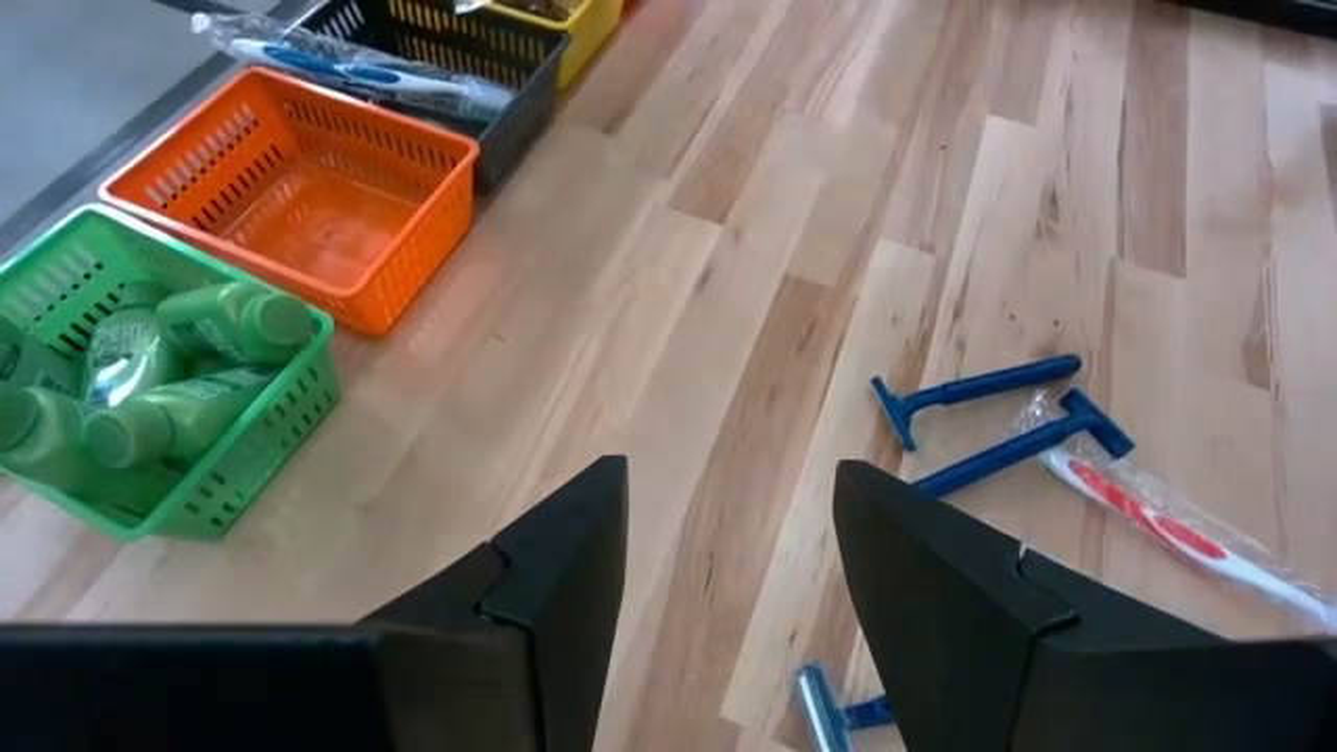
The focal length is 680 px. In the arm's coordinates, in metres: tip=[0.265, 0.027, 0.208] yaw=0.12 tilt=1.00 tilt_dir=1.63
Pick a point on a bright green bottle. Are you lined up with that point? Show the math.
Bright green bottle: pixel (243, 322)
Spot straight below the gripper: (656, 733)
Error right in the image ≈ -0.177 m
Error up in the image ≈ 0.136 m
Image right, in the arm's axes = (cos(yaw), sin(yaw)) = (cos(0.12), sin(0.12)) = (0.993, 0.120)
Image up, in the arm's axes = (-sin(yaw), cos(yaw)) = (-0.120, 0.993)
Move = error right × image right + error up × image up = -0.177 × (0.993, 0.120) + 0.136 × (-0.120, 0.993) = (-0.192, 0.114) m
New position = tip + move = (0.265, 0.027) + (-0.192, 0.114) = (0.073, 0.141) m
Length of the move = √((-0.192)² + 0.114²) = 0.223 m
Lined up (within 0.02 m)? 0.223 ≥ 0.02, so no
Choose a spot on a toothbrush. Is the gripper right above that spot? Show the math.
Toothbrush: pixel (1218, 560)
Spot straight below the gripper: (656, 733)
Error right in the image ≈ 0.254 m
Error up in the image ≈ 0.067 m
Image right, in the arm's axes = (cos(yaw), sin(yaw)) = (cos(0.12), sin(0.12)) = (0.993, 0.120)
Image up, in the arm's axes = (-sin(yaw), cos(yaw)) = (-0.120, 0.993)
Move = error right × image right + error up × image up = 0.254 × (0.993, 0.120) + 0.067 × (-0.120, 0.993) = (0.244, 0.097) m
New position = tip + move = (0.265, 0.027) + (0.244, 0.097) = (0.509, 0.124) m
Length of the move = √(0.244² + 0.097²) = 0.263 m
Lined up (within 0.02 m)? 0.263 ≥ 0.02, so no
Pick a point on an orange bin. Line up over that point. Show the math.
Orange bin: pixel (308, 184)
Spot straight below the gripper: (656, 733)
Error right in the image ≈ -0.215 m
Error up in the image ≈ 0.290 m
Image right, in the arm's axes = (cos(yaw), sin(yaw)) = (cos(0.12), sin(0.12)) = (0.993, 0.120)
Image up, in the arm's axes = (-sin(yaw), cos(yaw)) = (-0.120, 0.993)
Move = error right × image right + error up × image up = -0.215 × (0.993, 0.120) + 0.290 × (-0.120, 0.993) = (-0.248, 0.262) m
New position = tip + move = (0.265, 0.027) + (-0.248, 0.262) = (0.017, 0.289) m
Length of the move = √((-0.248)² + 0.262²) = 0.361 m
Lined up before moving (within 0.02 m)? 0.361 ≥ 0.02, so no
